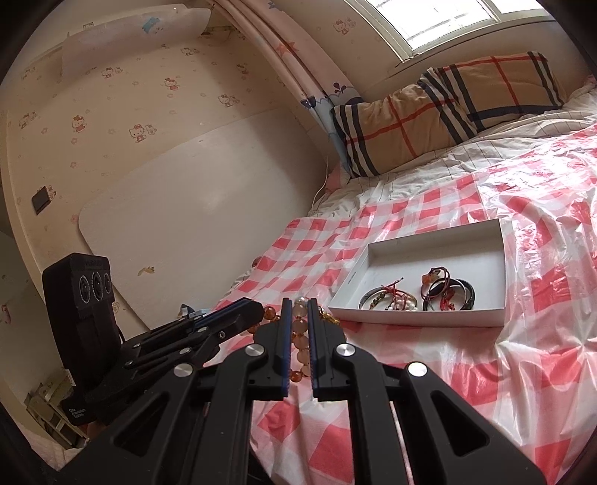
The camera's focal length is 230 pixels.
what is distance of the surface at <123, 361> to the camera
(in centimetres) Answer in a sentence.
Looking through the camera, the surface at <123, 361> is about 10.5 centimetres away.
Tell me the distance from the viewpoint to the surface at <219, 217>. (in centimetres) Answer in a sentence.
The distance from the camera to the surface at <219, 217> comes out to 92.1 centimetres.
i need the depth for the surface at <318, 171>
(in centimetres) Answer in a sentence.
Seen from the camera, the surface at <318, 171> lies at a depth of 134.8 centimetres.
